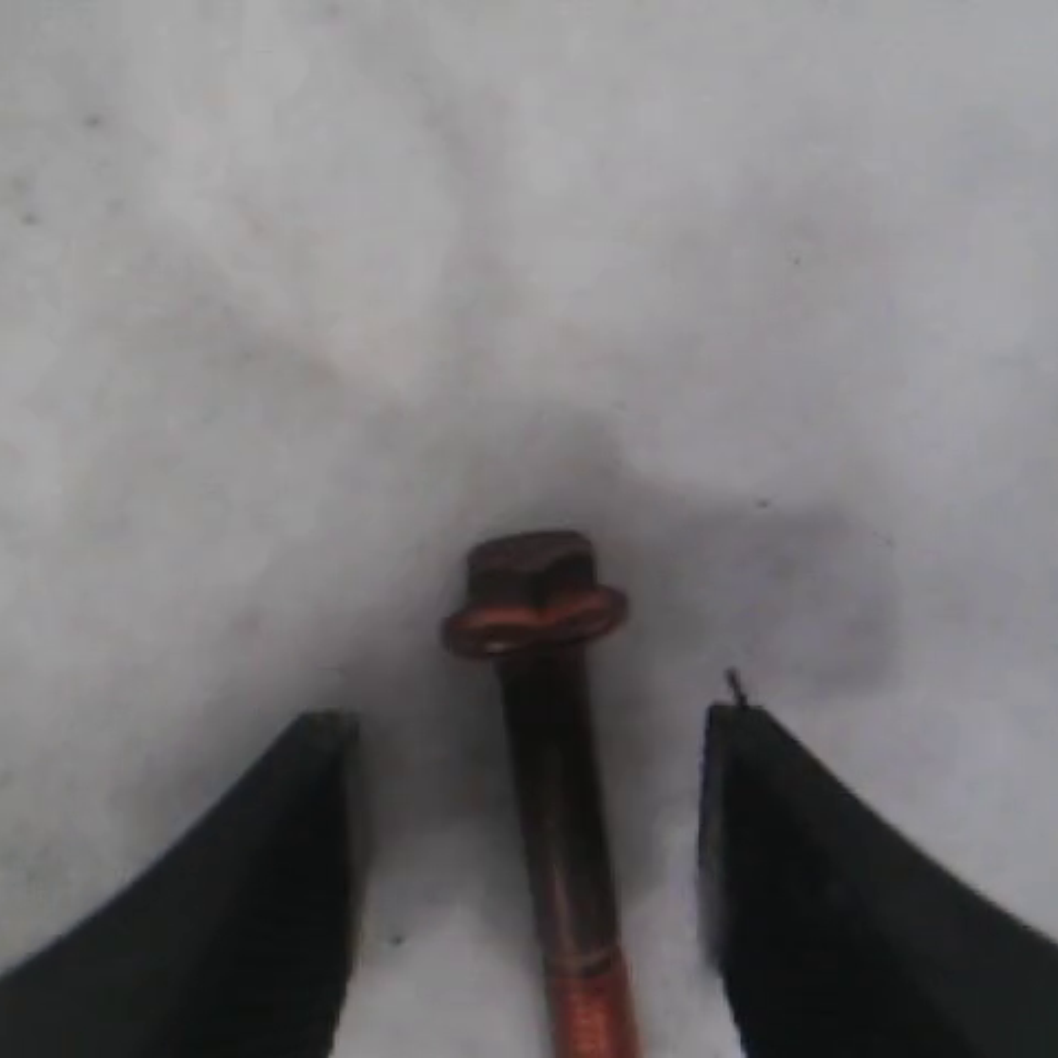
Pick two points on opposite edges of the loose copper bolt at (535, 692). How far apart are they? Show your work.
Actual size ≈ 5.1 cm
Edge pixels: (532, 533), (543, 973)
Size in the image = √((543 - 532)² + (973 - 533)²) = 440 px
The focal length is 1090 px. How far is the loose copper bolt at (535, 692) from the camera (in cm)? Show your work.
Distance = focal length · actual size / size in the image = 1090 · 5.1 / 440 = 12.6 cm
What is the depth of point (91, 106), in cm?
11.2
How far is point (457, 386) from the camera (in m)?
0.122
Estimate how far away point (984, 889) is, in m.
0.141
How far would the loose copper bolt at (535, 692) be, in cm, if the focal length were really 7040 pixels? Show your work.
Distance = focal length · actual size / size in the image = 7040 · 5.1 / 440 = 81.6 cm
